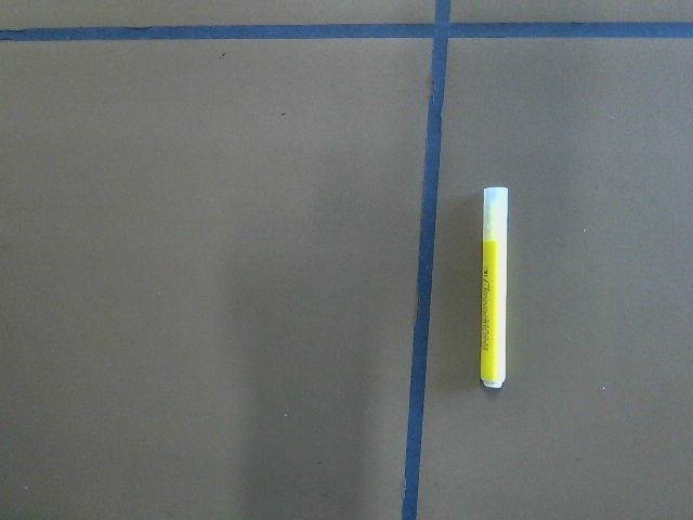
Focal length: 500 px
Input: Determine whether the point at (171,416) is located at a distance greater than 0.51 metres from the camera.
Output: No.
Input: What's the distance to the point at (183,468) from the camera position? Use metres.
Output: 0.374
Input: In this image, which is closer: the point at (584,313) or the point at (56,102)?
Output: point at (584,313)
